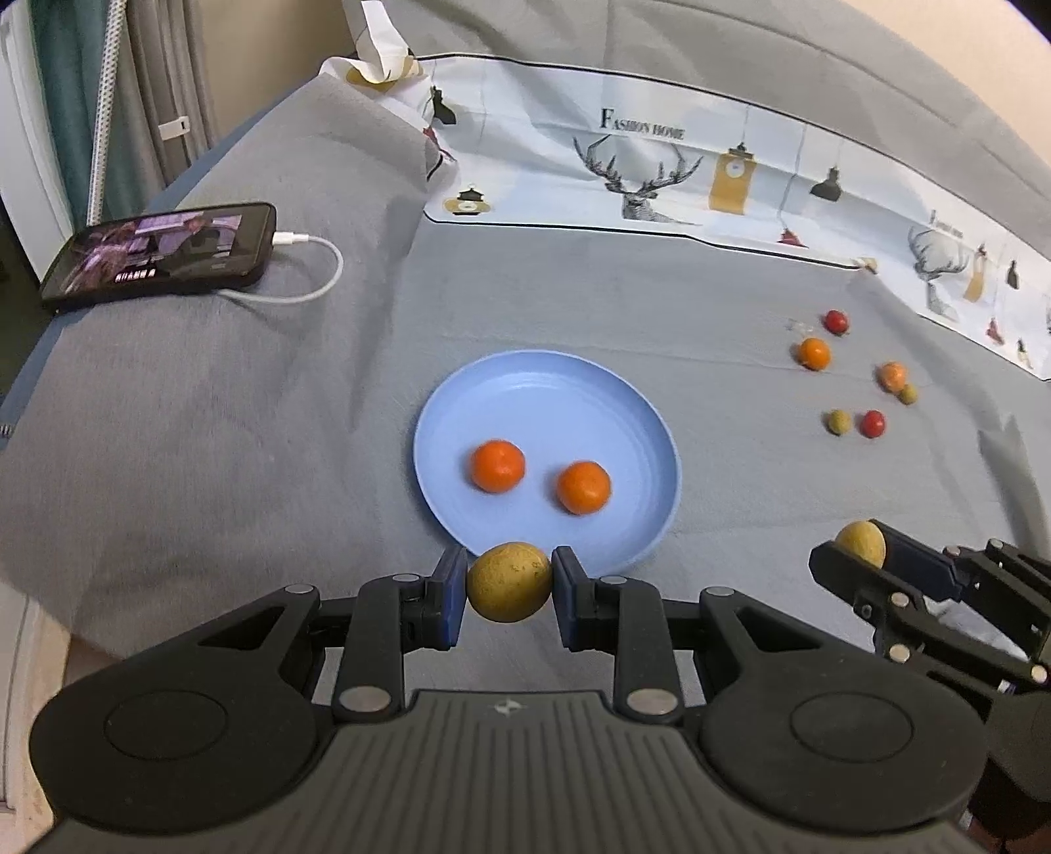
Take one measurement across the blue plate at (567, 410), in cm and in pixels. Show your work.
Actual span: about 19.9 cm
Opposite edges: (415, 434), (680, 483)
Span in pixels = sqrt((680 - 415)^2 + (483 - 434)^2) = 269 px
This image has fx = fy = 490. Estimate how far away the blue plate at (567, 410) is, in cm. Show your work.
Depth = focal length * actual span / span in pixels = 490 * 19.9 / 269 = 36.2 cm
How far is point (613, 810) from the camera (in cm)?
4.1
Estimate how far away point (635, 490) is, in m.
0.361
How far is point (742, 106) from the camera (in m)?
0.516
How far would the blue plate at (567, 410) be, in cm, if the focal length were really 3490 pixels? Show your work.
Depth = focal length * actual span / span in pixels = 3490 * 19.9 / 269 = 258.2 cm
